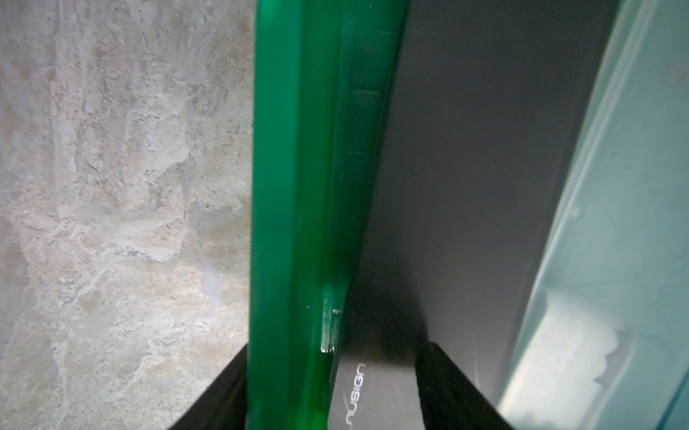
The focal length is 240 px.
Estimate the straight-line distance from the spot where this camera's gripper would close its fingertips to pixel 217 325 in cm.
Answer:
7.8

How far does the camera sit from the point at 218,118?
4.67 inches

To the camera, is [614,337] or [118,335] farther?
[118,335]

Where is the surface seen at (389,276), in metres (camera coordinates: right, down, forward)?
(0.018, 0.021, 0.090)

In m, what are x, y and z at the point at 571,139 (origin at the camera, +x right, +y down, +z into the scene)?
(0.082, -0.026, 0.086)

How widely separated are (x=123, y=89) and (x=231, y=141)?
2.34 inches

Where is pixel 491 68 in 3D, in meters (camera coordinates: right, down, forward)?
(0.052, -0.048, 0.083)

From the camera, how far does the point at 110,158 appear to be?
0.409ft

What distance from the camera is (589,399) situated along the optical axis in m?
0.103

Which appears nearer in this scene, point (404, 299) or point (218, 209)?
point (404, 299)

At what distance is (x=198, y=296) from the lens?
13.1 centimetres

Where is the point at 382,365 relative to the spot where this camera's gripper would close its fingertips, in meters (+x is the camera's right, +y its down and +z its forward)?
(0.016, 0.003, -0.002)

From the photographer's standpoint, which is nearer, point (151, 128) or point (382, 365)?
point (382, 365)

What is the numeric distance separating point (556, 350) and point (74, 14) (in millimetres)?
264

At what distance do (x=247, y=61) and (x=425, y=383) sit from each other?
0.148 m

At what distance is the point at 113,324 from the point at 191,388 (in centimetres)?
5.6

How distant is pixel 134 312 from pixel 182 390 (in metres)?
0.050

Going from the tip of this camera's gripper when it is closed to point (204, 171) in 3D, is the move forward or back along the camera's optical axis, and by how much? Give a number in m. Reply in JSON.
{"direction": "forward", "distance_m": 0.027}

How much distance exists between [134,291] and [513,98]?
0.197m

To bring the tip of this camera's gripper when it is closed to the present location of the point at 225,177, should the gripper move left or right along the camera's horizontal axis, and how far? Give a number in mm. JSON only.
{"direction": "left", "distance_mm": 58}

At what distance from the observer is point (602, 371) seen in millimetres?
101

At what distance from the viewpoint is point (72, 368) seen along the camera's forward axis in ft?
0.466

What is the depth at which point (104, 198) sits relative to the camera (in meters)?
0.128

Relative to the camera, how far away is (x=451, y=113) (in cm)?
8.6

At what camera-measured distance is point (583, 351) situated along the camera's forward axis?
3.95 inches
